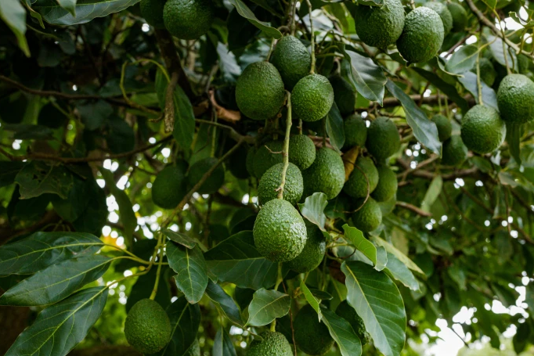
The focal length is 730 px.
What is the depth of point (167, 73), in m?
1.371
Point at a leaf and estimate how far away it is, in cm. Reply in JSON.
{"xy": [377, 307], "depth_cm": 108.2}
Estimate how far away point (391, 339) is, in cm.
105.9
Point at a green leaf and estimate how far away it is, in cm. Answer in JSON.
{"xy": [56, 281], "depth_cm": 107.3}
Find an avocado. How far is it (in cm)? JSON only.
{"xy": [279, 231], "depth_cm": 94.7}
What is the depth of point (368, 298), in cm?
108.7
